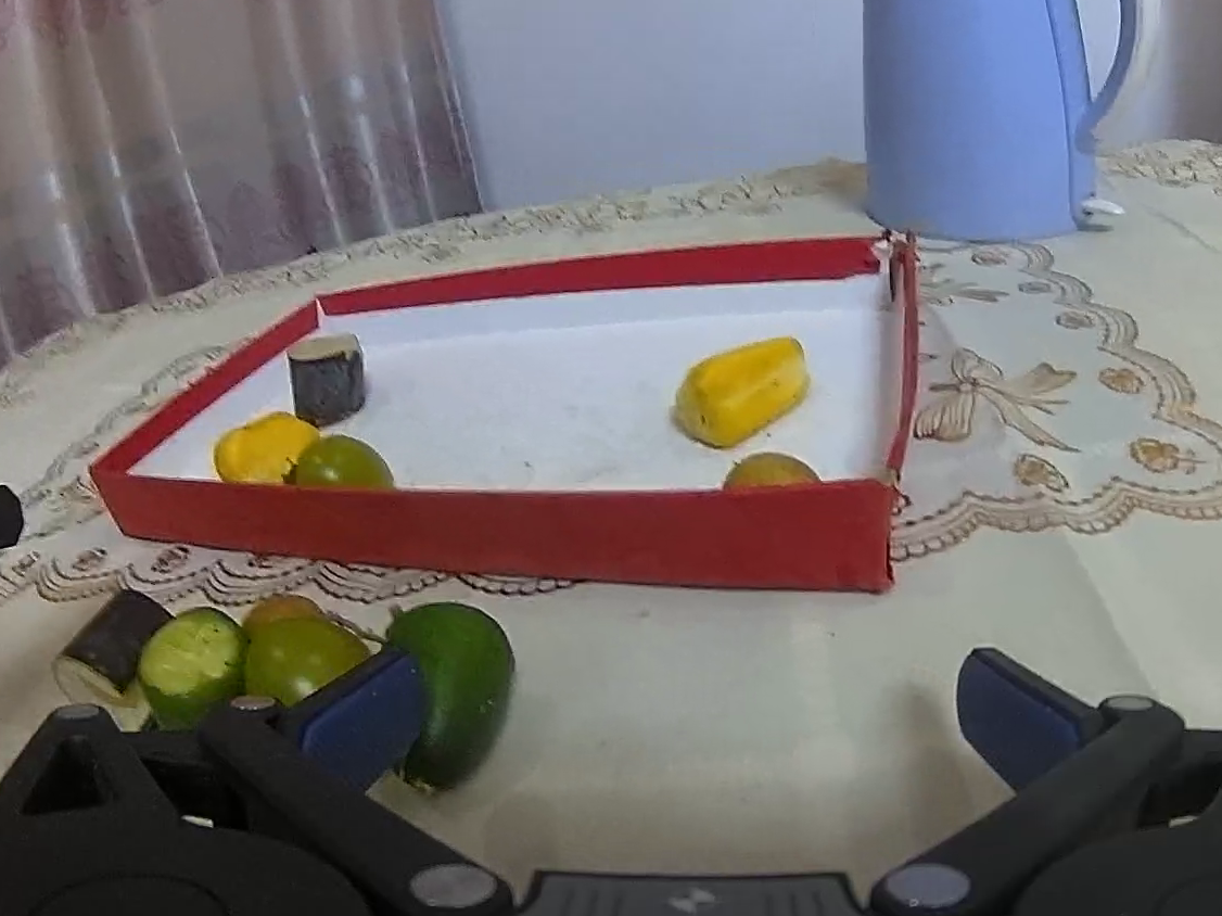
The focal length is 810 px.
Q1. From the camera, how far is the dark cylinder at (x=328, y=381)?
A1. 0.326 metres

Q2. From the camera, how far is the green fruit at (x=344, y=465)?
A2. 0.244 metres

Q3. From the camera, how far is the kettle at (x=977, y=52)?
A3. 0.394 metres

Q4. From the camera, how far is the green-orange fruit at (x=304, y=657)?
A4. 0.168 metres

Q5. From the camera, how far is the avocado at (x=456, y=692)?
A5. 0.161 metres

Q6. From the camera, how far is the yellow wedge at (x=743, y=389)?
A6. 0.268 metres

